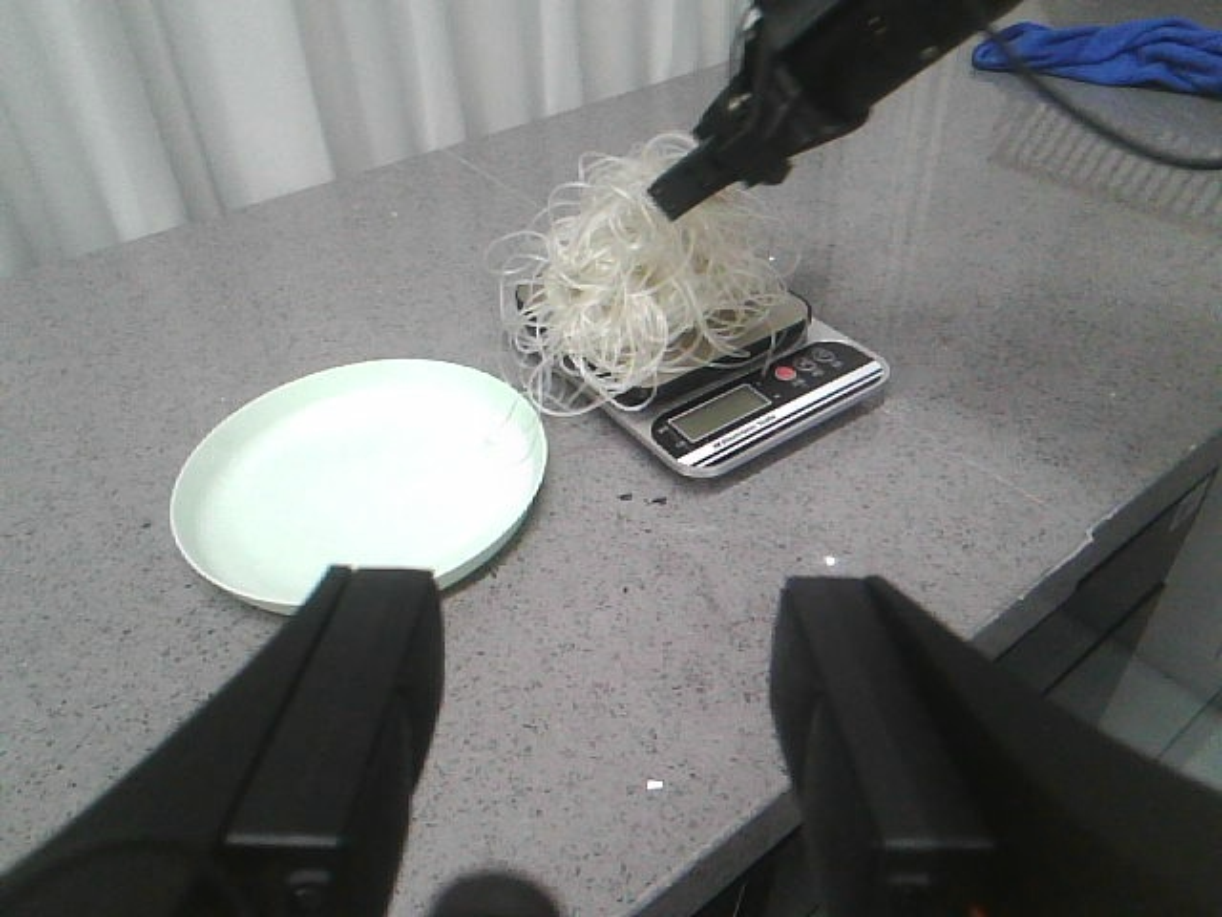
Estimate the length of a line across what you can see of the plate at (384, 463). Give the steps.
True size: about 18.0 cm
Edges: (170, 512), (545, 452)
Size in pixels = sqrt((545 - 170)^2 + (512 - 452)^2) = 380 px
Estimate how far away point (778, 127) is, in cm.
39.9
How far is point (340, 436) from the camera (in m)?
0.514
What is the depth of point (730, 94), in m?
0.414
